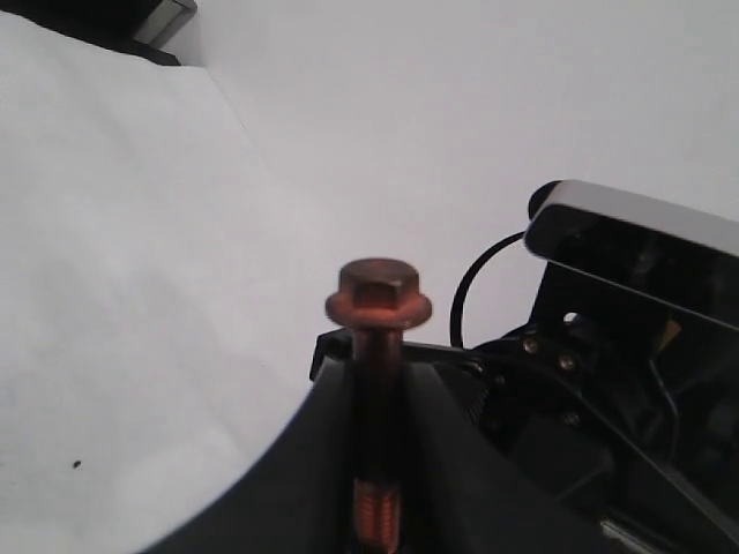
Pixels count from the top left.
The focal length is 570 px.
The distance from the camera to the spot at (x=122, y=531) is 30.7 cm.
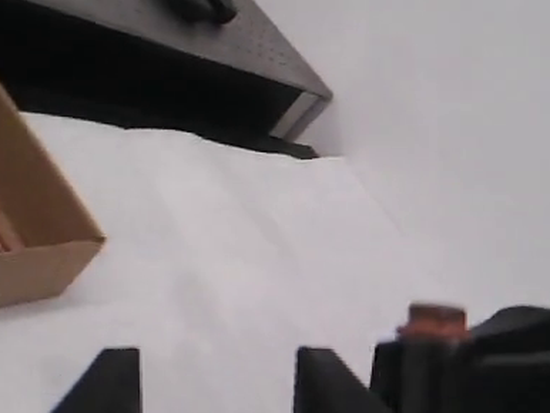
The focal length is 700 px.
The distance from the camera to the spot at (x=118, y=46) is 59.1 cm.
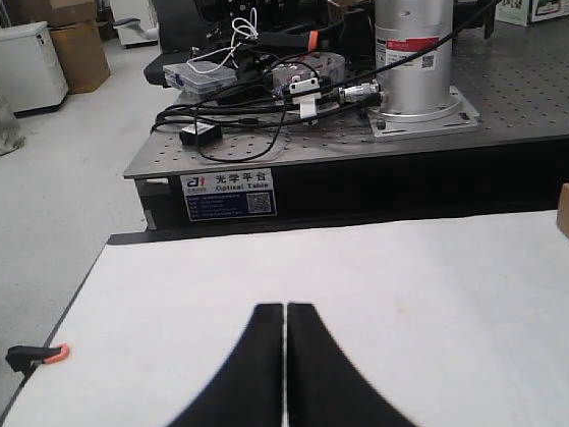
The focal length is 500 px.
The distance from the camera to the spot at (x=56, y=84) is 367.9 cm.
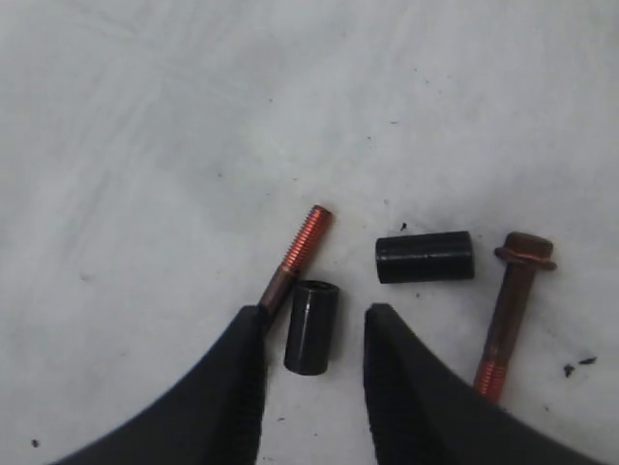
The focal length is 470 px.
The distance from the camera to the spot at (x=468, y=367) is 18.2 cm.
